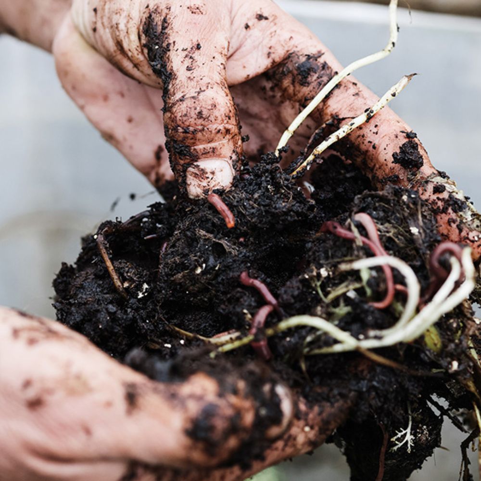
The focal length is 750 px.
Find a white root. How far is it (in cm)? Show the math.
Pixel: (383, 335)
Edges: (214, 353), (474, 284)
Span in the image = sqrt((474 - 214)^2 + (353 - 284)^2) = 269 px
Physical span ≈ 8.0 cm
Distance = focal length * physical span / span in the image = 750 * 8.0 / 269 = 22.3 cm
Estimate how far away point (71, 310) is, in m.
0.272
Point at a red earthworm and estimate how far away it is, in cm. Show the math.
Pixel: (375, 251)
Edges: (333, 221), (393, 298)
Span in the image = sqrt((393 - 333)^2 + (298 - 221)^2) = 98 px
Physical span ≈ 3.0 cm
Distance = focal length * physical span / span in the image = 750 * 3.0 / 98 = 23.0 cm
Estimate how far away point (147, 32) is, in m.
0.295
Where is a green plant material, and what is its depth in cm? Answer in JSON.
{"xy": [433, 340], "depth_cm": 23.7}
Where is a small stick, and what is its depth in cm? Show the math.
Pixel: (353, 124)
Edges: (290, 174), (414, 74)
Span in the image = sqrt((414 - 290)^2 + (174 - 74)^2) = 159 px
Physical span ≈ 6.1 cm
Distance = focal length * physical span / span in the image = 750 * 6.1 / 159 = 28.8 cm
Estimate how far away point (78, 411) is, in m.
0.198
